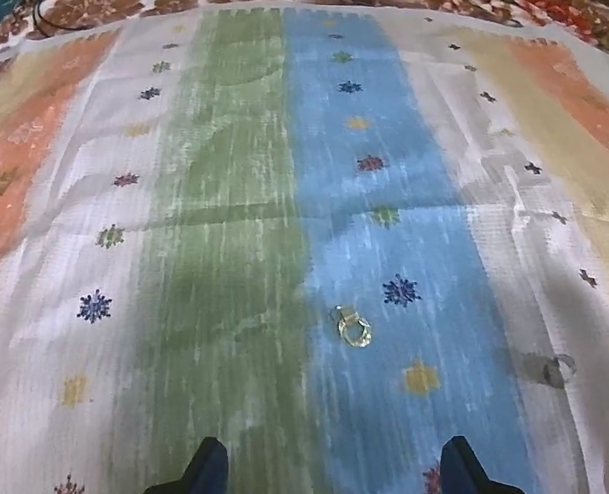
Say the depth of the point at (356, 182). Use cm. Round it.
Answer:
32cm
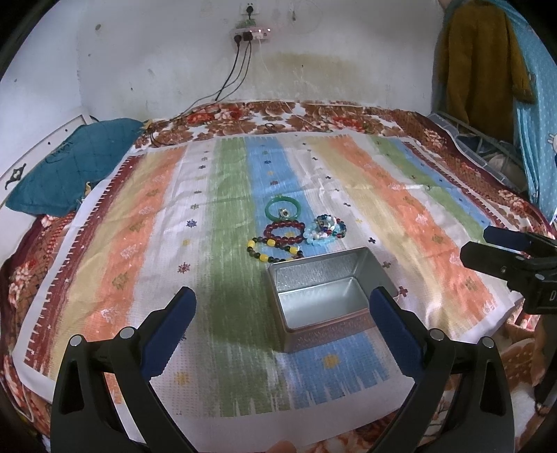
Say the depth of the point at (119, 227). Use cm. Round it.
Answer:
38cm
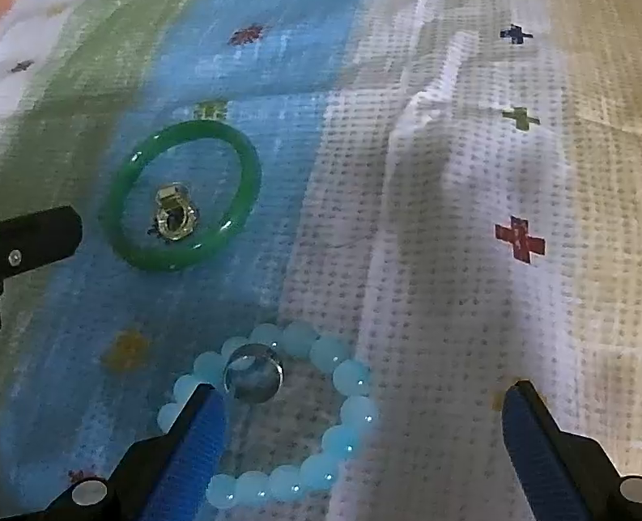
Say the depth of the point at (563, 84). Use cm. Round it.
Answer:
19cm
